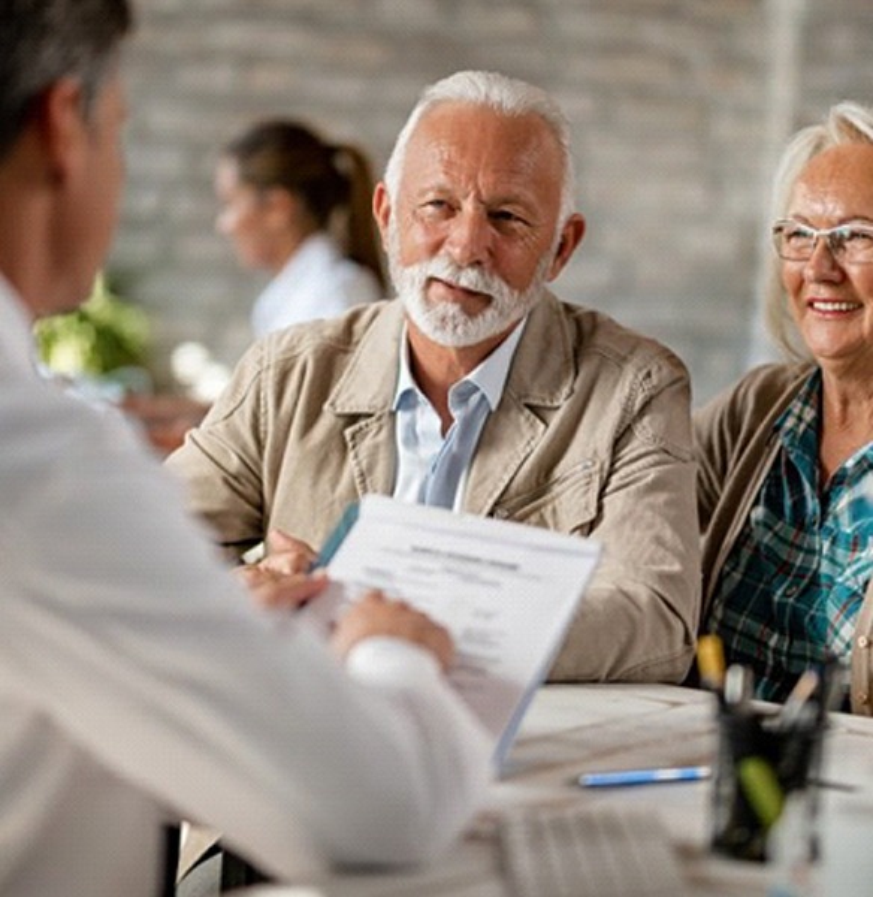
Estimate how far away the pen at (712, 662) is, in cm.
167.3
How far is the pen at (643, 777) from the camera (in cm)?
181.2
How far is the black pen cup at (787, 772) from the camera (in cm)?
160.3
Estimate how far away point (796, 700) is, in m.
1.65
